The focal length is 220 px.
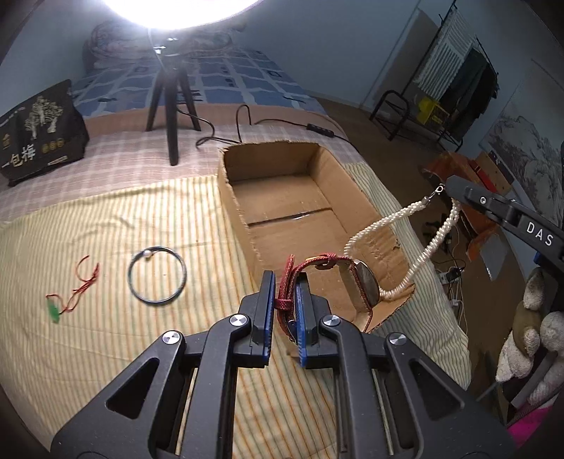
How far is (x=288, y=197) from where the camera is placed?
320 mm

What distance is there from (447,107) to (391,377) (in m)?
2.52

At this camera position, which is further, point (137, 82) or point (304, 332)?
point (137, 82)

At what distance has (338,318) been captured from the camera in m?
0.08

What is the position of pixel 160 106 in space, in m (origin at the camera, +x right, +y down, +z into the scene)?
(-0.283, -0.270, 0.392)

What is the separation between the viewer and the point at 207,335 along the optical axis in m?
0.07

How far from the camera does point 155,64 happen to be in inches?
23.87

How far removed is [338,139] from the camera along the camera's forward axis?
504 millimetres

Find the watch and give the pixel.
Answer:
[356,282]

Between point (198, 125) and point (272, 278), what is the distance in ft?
1.24

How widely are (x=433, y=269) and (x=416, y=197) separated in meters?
1.01

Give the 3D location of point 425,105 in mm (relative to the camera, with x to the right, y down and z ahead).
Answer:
(1346, -1111, 1493)

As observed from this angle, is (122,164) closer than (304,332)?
No

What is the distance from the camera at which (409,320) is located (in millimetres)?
261

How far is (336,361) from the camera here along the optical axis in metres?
0.06

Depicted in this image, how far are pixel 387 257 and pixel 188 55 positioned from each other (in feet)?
3.61

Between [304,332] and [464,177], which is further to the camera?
[464,177]

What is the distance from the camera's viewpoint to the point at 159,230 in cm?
23.5
